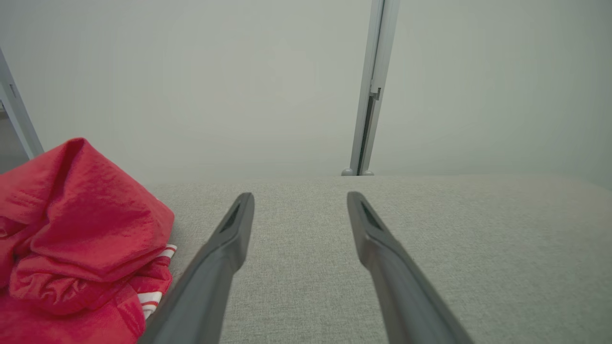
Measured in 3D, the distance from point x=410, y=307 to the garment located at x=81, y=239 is 23 centimeters.
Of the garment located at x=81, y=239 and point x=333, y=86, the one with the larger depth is point x=333, y=86.
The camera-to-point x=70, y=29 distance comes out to 54 centimeters.
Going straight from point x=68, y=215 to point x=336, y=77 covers 65 centimeters.
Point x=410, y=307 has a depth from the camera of 6 centimeters.
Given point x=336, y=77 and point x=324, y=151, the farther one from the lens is point x=324, y=151.
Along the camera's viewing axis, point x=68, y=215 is 16 centimeters out.
